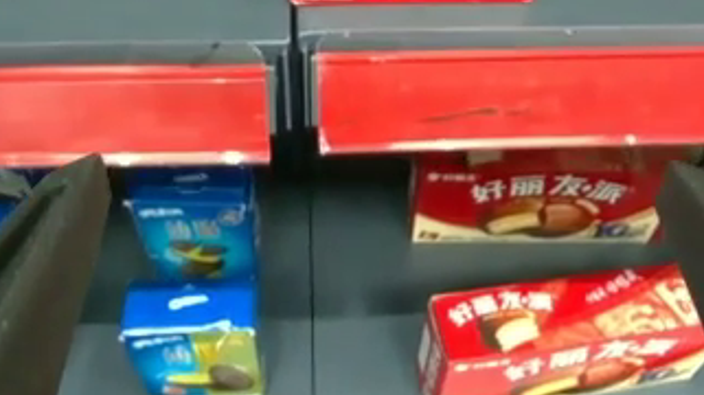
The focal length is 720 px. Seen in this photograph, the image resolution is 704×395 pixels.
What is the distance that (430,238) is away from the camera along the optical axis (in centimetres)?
65.9

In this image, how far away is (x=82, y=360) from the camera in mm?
588

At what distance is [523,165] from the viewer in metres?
0.586

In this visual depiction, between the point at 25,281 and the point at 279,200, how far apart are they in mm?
602

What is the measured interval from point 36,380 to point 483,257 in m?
0.586

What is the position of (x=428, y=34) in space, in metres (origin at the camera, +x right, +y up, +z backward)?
(0.028, 0.059, -0.259)

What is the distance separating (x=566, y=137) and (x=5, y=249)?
0.728ft

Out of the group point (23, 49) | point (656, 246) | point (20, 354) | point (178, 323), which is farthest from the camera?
point (656, 246)

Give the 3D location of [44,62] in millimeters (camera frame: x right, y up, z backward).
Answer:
(-111, 49, -255)

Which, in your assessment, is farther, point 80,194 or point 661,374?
point 661,374

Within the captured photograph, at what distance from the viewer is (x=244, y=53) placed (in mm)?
255

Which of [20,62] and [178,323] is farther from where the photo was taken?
[178,323]

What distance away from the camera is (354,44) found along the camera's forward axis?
25.6 centimetres

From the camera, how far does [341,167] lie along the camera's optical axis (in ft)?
2.349

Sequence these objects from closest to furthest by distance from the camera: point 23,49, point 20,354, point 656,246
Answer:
1. point 20,354
2. point 23,49
3. point 656,246

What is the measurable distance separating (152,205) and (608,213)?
0.390 m

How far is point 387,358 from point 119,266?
253 mm

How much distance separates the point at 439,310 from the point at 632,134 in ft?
0.854

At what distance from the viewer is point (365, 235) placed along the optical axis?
66.7 cm

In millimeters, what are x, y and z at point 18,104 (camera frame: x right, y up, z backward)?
(-122, 34, -257)

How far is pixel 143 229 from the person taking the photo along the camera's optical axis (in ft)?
1.827

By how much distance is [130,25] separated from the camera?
0.847ft

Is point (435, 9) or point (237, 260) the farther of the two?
point (237, 260)
